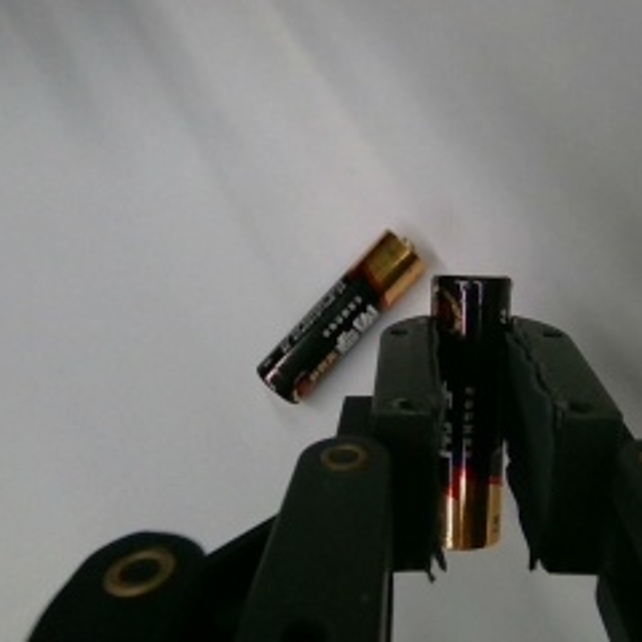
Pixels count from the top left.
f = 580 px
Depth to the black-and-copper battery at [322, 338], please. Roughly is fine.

14 cm

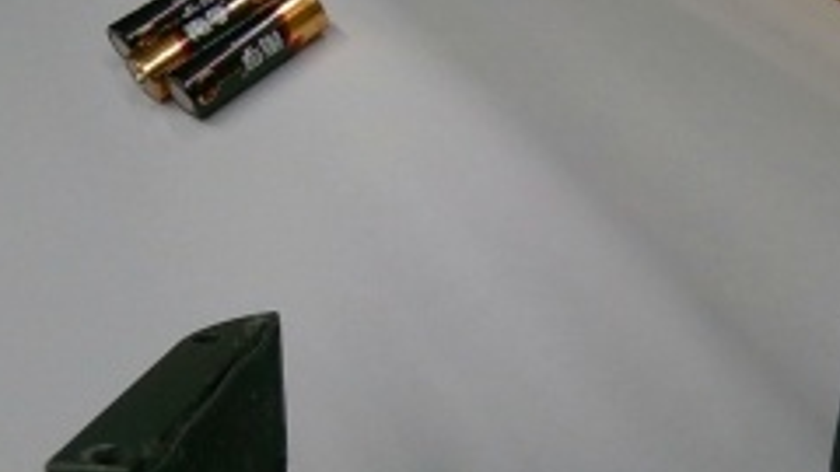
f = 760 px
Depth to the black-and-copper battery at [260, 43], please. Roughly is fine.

22 cm

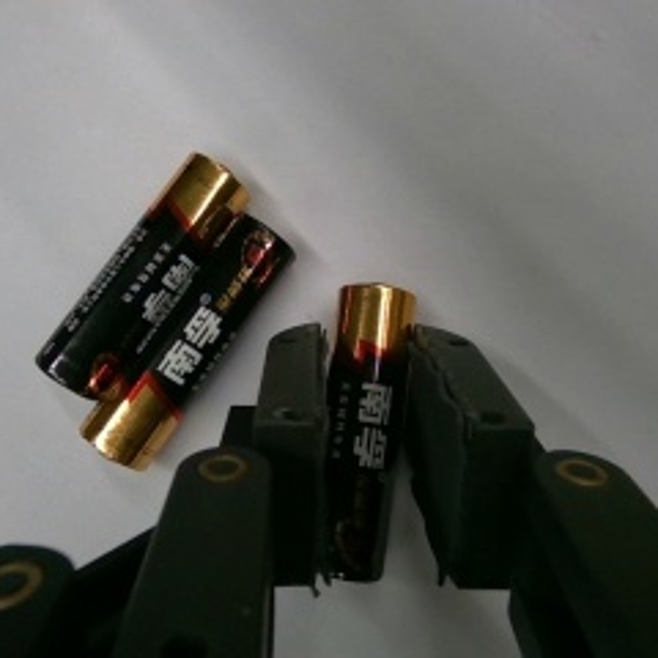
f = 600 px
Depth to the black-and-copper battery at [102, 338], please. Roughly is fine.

11 cm

